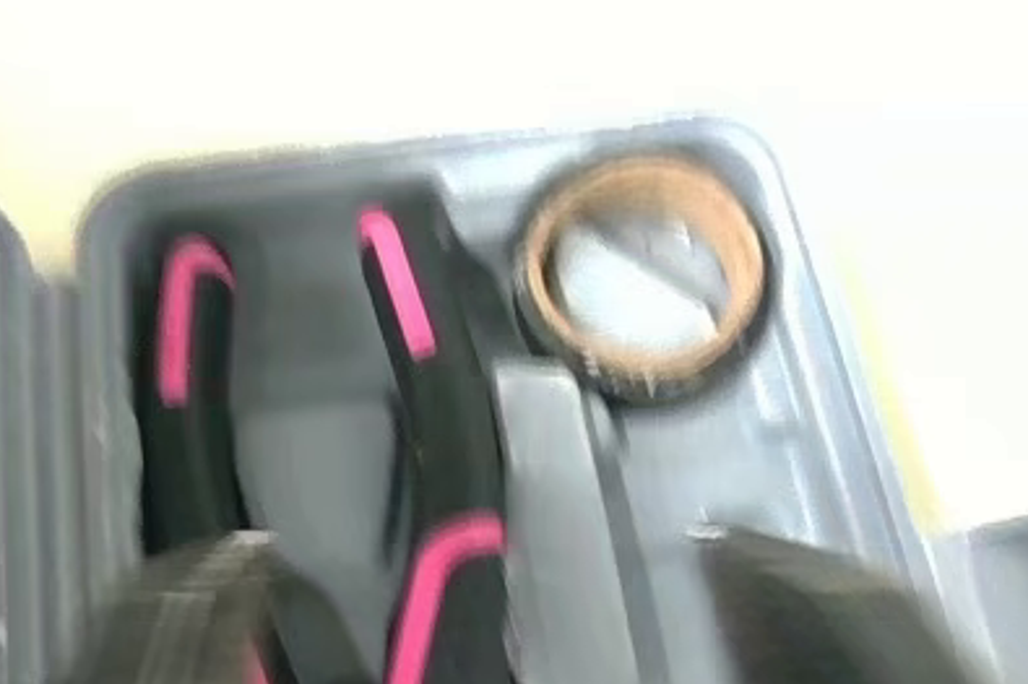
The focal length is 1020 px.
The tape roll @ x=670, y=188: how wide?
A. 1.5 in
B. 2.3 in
A
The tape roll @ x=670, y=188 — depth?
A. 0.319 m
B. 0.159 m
B
